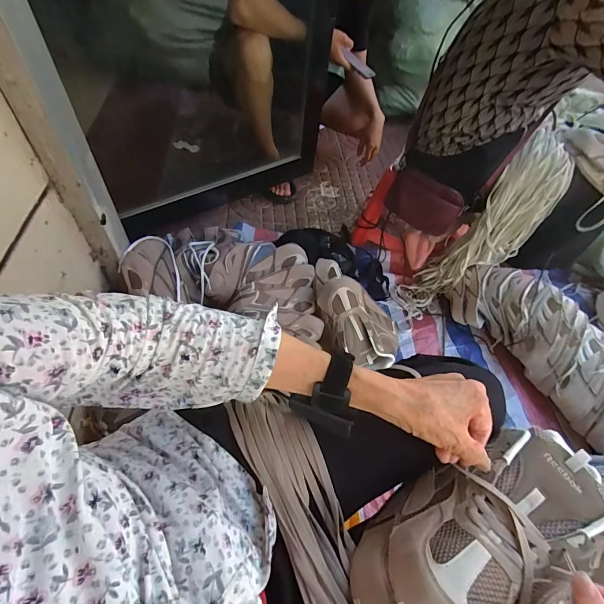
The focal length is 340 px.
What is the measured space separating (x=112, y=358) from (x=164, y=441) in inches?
5.35

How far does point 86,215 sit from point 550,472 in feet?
2.672

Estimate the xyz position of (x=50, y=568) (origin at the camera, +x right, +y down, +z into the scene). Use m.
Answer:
(-0.138, 0.145, 0.190)

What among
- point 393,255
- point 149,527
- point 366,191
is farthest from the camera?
point 366,191

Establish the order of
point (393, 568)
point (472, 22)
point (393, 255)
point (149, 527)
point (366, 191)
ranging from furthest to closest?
point (366, 191), point (393, 255), point (472, 22), point (393, 568), point (149, 527)

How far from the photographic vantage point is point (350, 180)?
4.828 feet

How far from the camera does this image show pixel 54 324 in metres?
0.229

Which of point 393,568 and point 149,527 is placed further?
point 393,568

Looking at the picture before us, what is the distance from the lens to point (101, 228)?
69.5cm

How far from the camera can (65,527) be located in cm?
20.9

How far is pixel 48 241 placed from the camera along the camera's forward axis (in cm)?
59.2

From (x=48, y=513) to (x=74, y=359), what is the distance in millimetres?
90

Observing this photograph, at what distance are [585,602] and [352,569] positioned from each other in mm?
178

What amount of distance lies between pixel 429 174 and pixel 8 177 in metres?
0.876

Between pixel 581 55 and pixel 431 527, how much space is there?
2.564 ft

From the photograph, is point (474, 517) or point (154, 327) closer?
point (154, 327)

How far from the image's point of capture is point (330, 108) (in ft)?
4.678

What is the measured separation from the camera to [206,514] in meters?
0.274

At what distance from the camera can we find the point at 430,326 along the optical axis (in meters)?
1.049

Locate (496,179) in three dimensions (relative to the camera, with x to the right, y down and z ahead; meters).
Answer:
(0.475, -0.303, 0.841)

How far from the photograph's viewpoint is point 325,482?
360mm

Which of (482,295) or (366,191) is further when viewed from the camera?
(366,191)

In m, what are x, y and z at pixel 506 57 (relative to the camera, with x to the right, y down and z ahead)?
(0.409, -0.491, 0.678)
